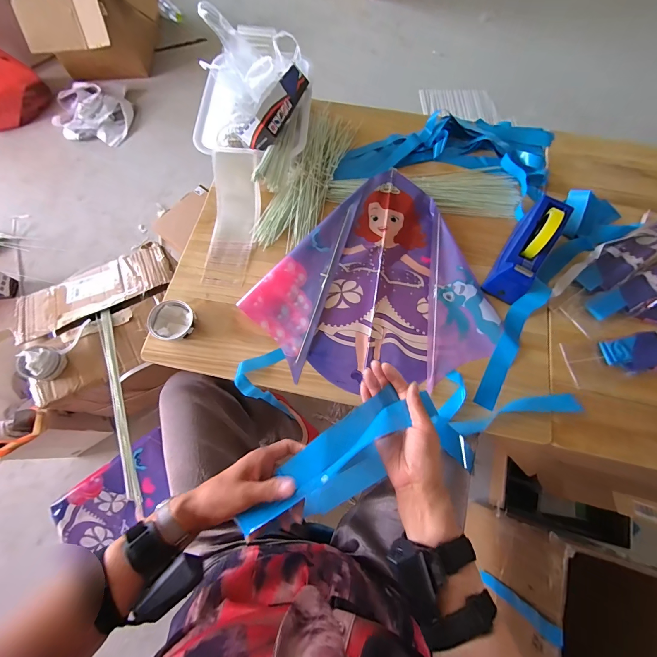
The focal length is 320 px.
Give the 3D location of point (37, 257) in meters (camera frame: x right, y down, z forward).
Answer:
(-1.245, -0.304, 1.359)

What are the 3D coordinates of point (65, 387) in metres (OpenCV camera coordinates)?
(-0.665, 0.149, 0.801)

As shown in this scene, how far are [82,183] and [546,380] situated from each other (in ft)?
6.399

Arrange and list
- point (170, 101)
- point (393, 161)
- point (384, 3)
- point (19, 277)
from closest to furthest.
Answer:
1. point (393, 161)
2. point (19, 277)
3. point (170, 101)
4. point (384, 3)

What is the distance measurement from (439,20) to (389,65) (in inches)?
13.83

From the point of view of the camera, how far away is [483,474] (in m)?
1.064

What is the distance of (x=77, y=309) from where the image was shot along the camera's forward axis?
2.809 ft

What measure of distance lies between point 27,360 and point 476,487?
4.385 ft

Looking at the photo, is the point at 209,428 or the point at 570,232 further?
the point at 570,232

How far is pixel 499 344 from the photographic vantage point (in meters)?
0.624

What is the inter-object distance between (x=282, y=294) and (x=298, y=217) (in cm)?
19.5

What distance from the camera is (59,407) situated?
0.839 meters

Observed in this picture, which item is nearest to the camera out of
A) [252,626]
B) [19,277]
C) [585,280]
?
[252,626]

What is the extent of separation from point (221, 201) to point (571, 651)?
127.7 cm

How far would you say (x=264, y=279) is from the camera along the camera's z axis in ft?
2.106

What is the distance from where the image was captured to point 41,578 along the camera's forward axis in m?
1.195

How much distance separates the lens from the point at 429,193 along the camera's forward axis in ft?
2.506

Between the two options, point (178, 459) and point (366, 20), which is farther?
point (366, 20)

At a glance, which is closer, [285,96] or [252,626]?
[252,626]

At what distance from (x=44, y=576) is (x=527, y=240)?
1928 mm

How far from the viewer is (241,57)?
78.0 cm

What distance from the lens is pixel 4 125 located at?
64.92 inches

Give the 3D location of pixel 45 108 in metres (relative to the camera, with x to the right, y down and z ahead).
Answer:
(-1.534, -1.193, 1.721)
